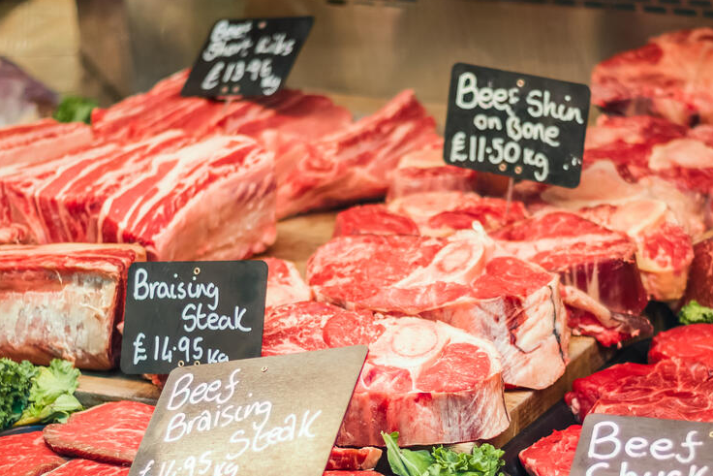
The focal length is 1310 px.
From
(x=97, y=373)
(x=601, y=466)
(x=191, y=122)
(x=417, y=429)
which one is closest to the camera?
(x=601, y=466)

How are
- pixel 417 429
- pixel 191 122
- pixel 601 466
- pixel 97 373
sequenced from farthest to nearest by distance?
pixel 191 122
pixel 97 373
pixel 417 429
pixel 601 466

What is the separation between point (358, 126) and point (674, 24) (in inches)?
45.3

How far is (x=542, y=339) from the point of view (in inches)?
126

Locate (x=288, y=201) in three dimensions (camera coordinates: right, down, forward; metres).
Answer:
(-0.22, -0.12, 4.39)

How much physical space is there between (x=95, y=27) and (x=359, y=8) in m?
1.16

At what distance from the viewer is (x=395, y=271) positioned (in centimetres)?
343

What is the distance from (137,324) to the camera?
3.10m

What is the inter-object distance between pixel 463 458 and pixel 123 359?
2.80 ft

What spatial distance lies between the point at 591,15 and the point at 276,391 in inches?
97.6

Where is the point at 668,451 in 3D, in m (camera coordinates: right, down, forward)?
(0.58, 0.40, 2.40)

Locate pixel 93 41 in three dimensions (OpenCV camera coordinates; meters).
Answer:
(-1.07, -0.80, 5.54)

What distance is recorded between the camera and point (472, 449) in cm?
289

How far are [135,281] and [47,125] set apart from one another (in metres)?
1.39

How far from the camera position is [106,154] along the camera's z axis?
13.4 feet

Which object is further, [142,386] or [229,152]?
[229,152]

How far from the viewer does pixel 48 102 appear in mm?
5159

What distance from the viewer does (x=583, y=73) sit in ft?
15.5

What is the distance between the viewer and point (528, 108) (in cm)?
384

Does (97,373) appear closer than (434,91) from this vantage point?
Yes

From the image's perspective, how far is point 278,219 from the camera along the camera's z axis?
175 inches

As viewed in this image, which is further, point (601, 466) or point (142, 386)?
point (142, 386)

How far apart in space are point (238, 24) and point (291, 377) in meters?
2.33
